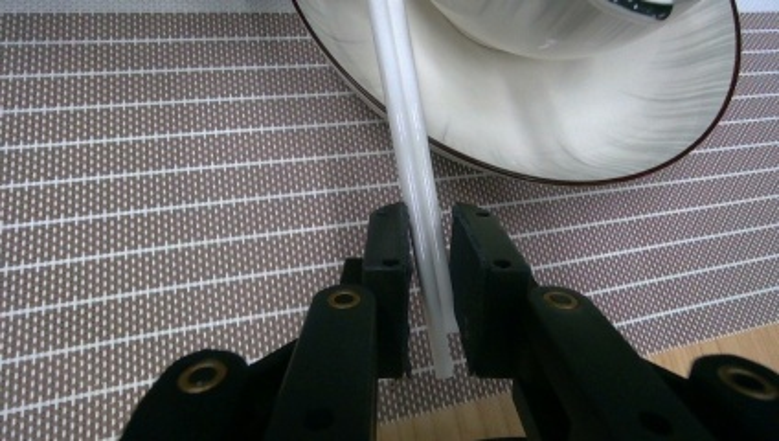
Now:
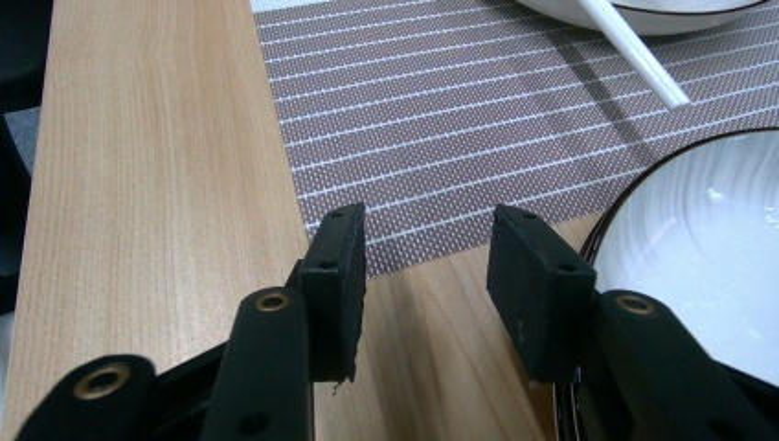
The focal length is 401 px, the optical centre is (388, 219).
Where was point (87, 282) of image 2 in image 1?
out of view
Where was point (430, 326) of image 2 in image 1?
out of view
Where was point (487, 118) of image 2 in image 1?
[257, 262]
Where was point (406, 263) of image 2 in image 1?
out of view
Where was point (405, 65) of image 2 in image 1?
[170, 152]
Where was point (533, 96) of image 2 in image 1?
[336, 231]
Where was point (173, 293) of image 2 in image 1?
out of view
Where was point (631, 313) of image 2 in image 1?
on the gripper
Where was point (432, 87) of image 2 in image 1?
[197, 197]
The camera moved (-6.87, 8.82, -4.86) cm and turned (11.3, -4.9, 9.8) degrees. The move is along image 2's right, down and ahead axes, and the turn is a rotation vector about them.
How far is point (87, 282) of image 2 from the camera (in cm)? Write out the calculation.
Same point in image 1: out of view, so can't triangulate
Depth: about 13.0 cm
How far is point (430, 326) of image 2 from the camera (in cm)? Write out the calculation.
Same point in image 1: out of view, so can't triangulate
Depth: about 12.9 cm
